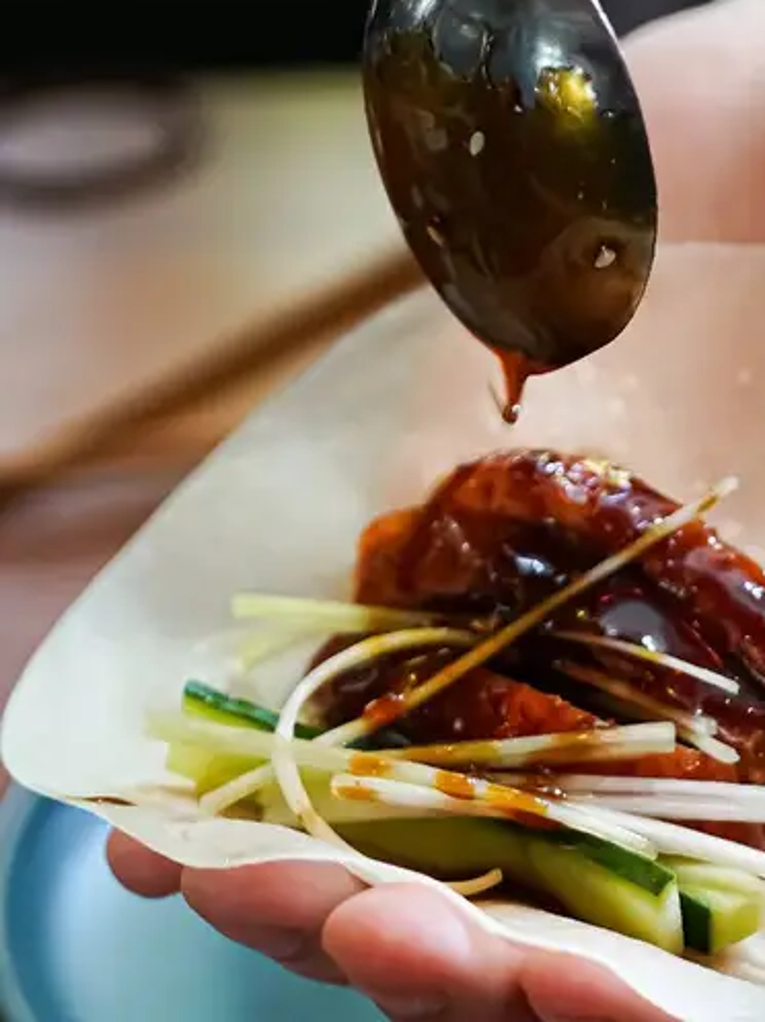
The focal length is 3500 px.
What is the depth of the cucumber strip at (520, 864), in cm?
43.9
